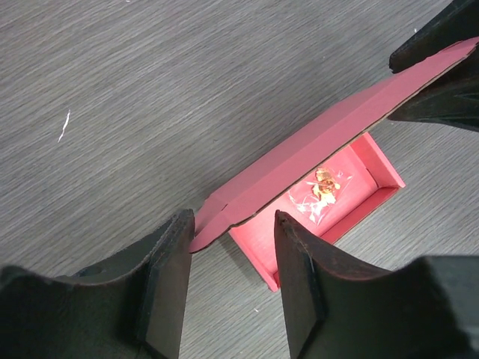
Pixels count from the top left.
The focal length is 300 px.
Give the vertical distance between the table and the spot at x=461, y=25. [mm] 106
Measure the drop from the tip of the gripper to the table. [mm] 80
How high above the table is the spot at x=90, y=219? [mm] 0
